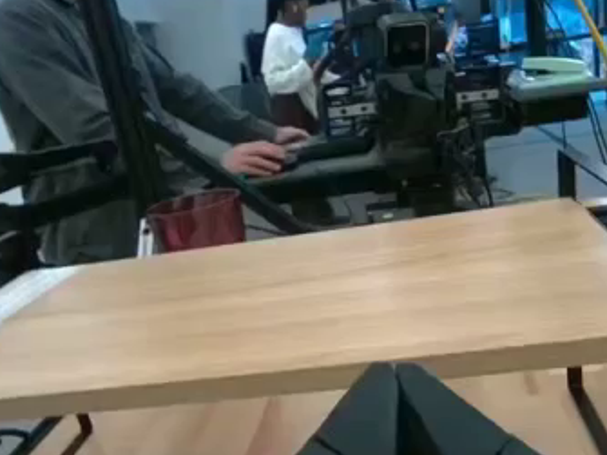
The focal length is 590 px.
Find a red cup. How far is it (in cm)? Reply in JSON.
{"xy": [194, 220], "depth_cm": 53.4}
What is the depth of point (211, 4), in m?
3.488
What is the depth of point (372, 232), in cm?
40.7
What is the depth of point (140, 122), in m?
0.727
